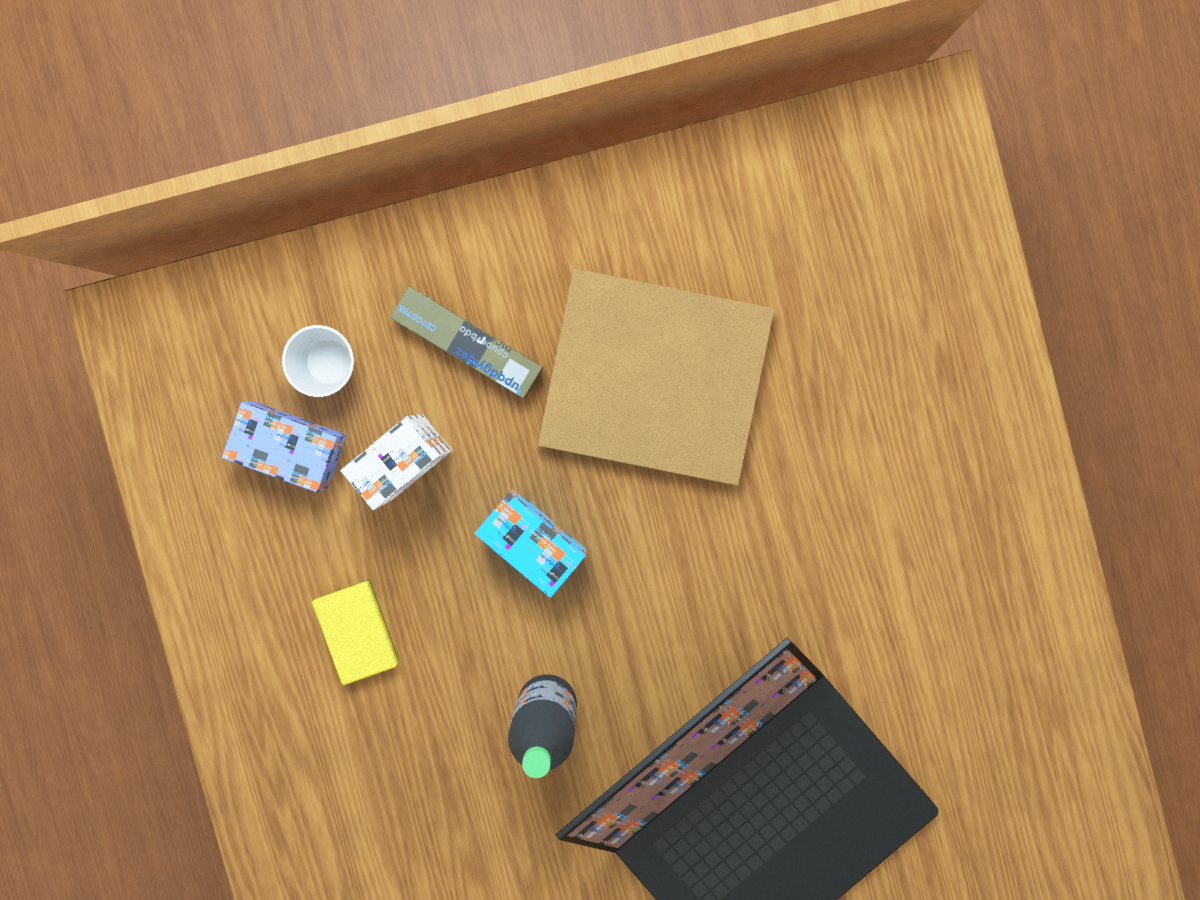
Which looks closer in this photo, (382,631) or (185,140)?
(382,631)

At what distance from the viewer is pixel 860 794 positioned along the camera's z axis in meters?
1.872

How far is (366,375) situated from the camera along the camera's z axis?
1863mm

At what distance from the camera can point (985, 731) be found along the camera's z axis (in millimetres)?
1880

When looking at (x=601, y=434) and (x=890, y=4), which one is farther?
(x=601, y=434)

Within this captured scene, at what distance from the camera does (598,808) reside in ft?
5.539

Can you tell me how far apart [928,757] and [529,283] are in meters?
0.790

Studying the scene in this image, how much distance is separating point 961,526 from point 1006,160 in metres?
0.928

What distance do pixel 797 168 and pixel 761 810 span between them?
2.671ft

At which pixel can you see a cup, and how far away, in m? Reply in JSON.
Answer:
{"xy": [317, 361], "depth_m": 1.858}

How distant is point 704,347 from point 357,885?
2.688 ft

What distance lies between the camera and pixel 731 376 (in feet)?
6.004

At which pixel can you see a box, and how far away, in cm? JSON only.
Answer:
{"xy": [396, 460], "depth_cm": 171.3}

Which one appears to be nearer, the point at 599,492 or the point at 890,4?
the point at 890,4

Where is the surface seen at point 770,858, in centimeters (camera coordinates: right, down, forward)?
(21.7, 52.1, 187.6)

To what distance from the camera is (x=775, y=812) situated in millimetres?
1872

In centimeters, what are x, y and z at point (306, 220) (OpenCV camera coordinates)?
(-41.4, -32.4, 207.5)

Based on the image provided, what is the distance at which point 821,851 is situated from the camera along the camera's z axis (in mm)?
1875

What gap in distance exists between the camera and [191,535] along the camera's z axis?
1.872 metres
